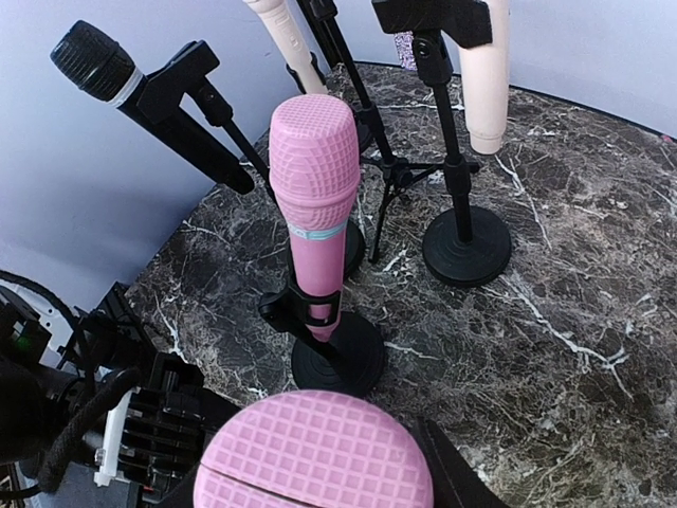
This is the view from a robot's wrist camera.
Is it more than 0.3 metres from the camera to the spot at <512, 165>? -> yep
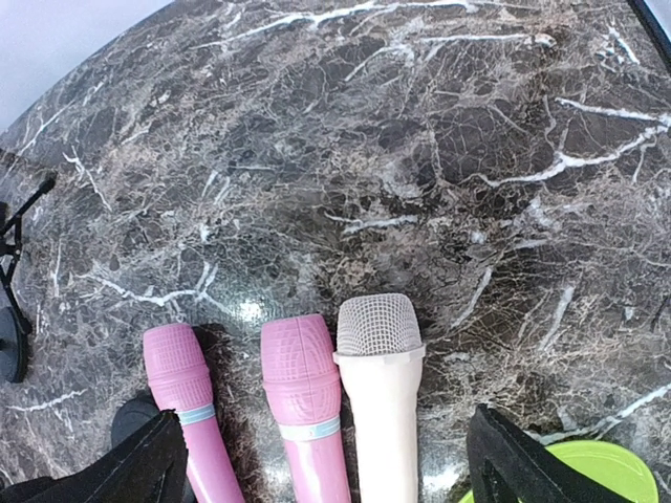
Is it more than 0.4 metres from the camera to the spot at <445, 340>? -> nope
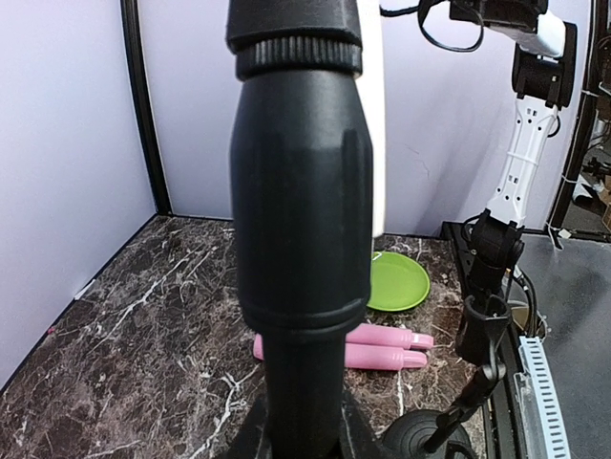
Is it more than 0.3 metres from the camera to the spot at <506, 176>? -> yep
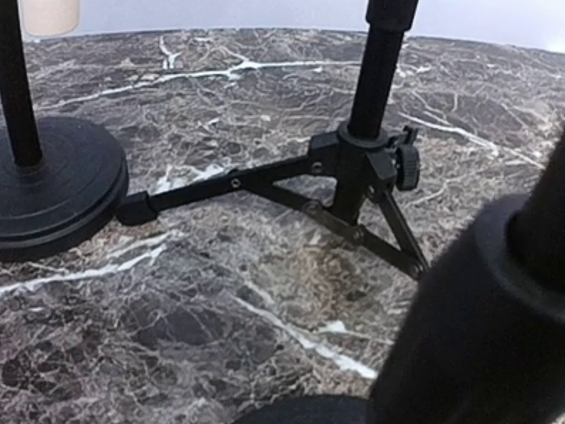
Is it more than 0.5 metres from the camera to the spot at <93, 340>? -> nope
